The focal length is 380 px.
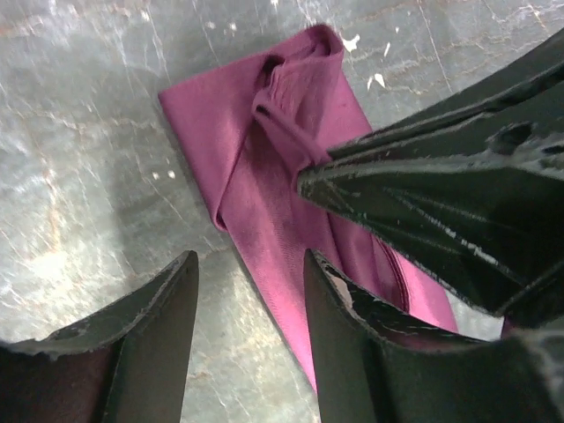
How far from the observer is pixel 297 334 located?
0.194m

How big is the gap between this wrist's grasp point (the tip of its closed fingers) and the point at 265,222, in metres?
0.033

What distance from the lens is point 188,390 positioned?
182 millimetres

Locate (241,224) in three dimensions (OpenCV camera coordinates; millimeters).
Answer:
(-19, 6, 175)

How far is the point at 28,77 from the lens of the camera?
5.97 inches

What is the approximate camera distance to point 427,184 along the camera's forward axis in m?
0.108

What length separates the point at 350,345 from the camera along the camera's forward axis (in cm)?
7.9

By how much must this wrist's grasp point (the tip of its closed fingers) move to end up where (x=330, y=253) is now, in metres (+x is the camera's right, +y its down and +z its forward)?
(0.036, 0.001, 0.038)

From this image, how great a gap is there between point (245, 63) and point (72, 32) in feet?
0.248

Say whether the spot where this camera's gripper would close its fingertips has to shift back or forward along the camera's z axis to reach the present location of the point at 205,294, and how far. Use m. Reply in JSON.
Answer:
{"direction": "forward", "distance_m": 0.035}

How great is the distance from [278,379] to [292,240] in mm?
76

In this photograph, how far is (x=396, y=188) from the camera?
0.387ft

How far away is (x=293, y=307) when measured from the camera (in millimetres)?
189

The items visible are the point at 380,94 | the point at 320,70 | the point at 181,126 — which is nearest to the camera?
the point at 320,70

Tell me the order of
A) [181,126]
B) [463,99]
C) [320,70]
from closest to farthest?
[463,99], [320,70], [181,126]

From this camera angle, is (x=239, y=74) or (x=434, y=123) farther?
(x=239, y=74)

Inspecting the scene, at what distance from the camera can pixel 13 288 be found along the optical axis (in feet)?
0.501

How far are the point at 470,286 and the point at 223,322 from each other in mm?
114

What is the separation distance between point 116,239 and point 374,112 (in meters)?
0.149

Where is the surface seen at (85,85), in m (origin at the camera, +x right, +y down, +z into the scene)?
(-0.086, -0.055, 0.160)

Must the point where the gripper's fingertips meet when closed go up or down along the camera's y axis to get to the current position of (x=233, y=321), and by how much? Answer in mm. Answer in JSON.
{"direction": "down", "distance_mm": 36}

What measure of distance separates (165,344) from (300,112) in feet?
0.312

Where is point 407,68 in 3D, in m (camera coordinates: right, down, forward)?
(0.070, -0.081, 0.220)

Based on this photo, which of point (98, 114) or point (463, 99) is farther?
point (98, 114)

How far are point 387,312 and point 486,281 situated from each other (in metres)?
0.044

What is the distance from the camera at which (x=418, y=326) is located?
0.263ft

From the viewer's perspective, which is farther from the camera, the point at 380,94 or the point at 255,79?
the point at 380,94
